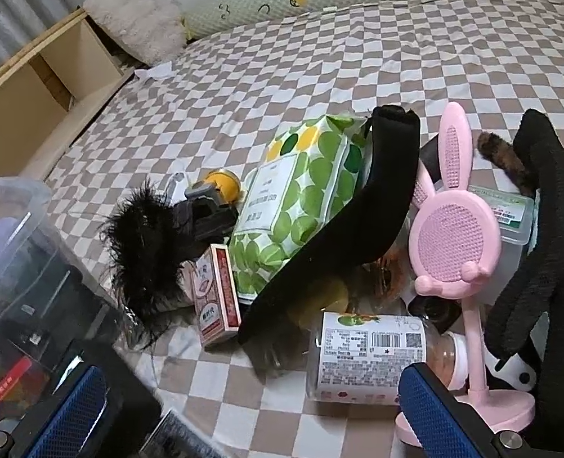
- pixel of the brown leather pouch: Not in frame.
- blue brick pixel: Blue brick not visible.
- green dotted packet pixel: <296, 194>
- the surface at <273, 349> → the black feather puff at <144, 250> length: 179 millimetres.
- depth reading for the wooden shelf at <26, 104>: 833 millimetres.
